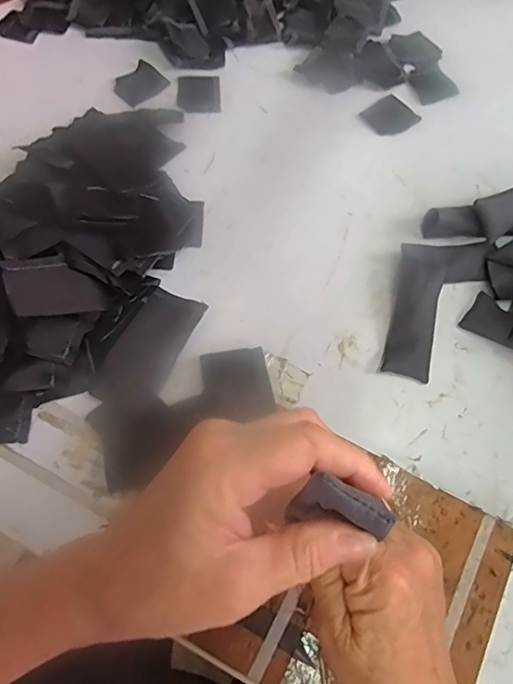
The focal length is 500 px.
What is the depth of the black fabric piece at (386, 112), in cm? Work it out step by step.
Edges: (359, 115), (420, 119)
True span ≈ 7.0 cm
Span in pixels = sqrt((420 - 359)^2 + (119 - 115)^2) = 61 px
Depth = focal length * true span / span in pixels = 500 * 7.0 / 61 = 57.4 cm
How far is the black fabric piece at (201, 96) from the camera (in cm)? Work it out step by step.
Edges: (177, 94), (220, 94)
True span ≈ 4.9 cm
Span in pixels = 220 - 177 = 43 px
Depth = focal length * true span / span in pixels = 500 * 4.9 / 43 = 57.0 cm
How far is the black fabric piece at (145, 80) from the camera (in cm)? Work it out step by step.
Edges: (121, 99), (157, 70)
True span ≈ 5.2 cm
Span in pixels = sqrt((157 - 121)^2 + (99 - 70)^2) = 46 px
Depth = focal length * true span / span in pixels = 500 * 5.2 / 46 = 56.5 cm
